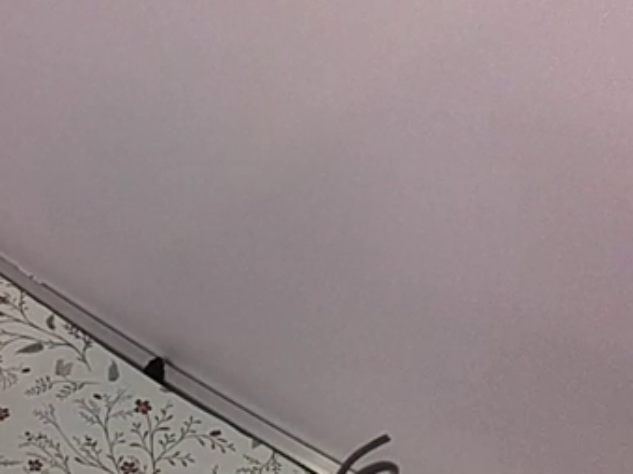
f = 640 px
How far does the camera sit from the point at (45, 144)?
617 mm.
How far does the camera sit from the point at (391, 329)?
499 mm.
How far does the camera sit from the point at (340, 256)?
492 mm.
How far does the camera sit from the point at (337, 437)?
590 mm.
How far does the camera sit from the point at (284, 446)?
599 mm.
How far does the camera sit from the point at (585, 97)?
348 mm.
